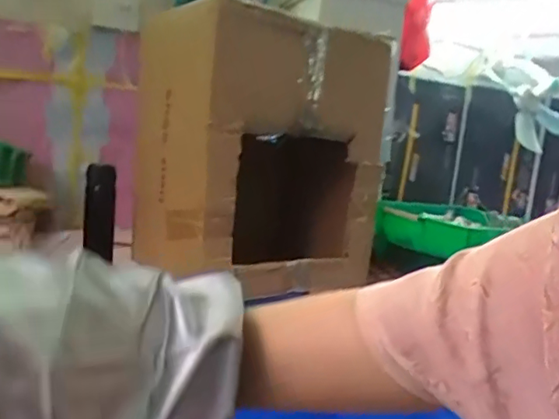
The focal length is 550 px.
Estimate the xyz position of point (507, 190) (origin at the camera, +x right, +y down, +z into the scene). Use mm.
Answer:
(858, -69, 2118)

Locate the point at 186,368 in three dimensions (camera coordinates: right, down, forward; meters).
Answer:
(-0.045, 0.078, 0.266)

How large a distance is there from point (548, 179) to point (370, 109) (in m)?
1.30

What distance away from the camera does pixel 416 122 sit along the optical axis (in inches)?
74.72

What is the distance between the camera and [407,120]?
188.0cm

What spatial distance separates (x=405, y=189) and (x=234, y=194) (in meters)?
1.01

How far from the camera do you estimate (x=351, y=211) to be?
1164mm

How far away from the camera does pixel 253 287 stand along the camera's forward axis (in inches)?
42.09

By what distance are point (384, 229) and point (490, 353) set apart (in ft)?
3.72

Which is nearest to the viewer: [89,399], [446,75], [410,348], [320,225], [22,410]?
[22,410]

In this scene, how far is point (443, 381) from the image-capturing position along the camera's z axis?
0.27m

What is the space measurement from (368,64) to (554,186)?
133.3cm

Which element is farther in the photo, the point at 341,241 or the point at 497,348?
the point at 341,241

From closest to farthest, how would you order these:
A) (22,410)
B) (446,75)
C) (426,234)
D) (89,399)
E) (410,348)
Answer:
(22,410) < (89,399) < (410,348) < (426,234) < (446,75)

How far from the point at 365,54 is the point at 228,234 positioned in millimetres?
487

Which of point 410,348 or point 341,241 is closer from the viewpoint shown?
point 410,348

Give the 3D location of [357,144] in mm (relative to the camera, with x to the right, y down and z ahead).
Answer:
(163, -137, 1178)

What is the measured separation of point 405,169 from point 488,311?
165.8 cm

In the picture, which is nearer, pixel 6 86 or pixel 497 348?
pixel 497 348

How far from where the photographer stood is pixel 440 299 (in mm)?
274

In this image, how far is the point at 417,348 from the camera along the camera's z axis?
27.2 centimetres

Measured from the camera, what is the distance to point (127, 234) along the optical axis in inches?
68.33

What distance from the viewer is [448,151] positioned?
196.8 centimetres
